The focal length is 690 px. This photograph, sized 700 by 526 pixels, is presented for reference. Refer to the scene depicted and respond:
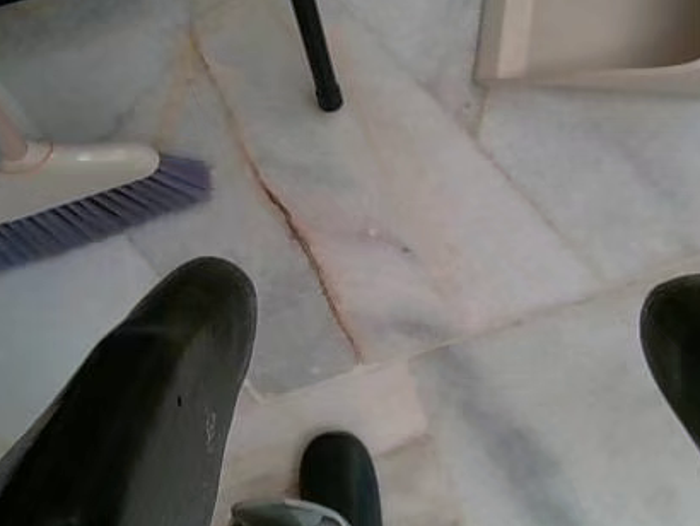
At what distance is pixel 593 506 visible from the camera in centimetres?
62.9

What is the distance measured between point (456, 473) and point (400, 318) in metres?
0.154

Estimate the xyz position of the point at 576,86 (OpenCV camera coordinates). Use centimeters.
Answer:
(22.1, -17.1, 66.8)

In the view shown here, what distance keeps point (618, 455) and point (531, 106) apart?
342 mm

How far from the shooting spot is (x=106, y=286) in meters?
0.682

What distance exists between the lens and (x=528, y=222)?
666 millimetres

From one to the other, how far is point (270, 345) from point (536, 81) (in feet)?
1.200

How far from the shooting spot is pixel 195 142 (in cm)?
69.5

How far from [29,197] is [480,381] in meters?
0.432

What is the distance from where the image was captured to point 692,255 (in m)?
0.654

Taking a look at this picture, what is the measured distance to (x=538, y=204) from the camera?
2.188 ft

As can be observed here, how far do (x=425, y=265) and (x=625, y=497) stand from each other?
282 mm

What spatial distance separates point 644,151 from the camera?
2.187 ft

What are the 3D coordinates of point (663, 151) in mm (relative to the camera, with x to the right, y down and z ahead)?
(306, -108, 666)

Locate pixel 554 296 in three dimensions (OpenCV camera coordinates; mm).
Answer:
(196, 33, 656)

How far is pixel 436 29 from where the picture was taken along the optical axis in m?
0.693

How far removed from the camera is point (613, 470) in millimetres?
631

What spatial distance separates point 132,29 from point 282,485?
1.592 ft
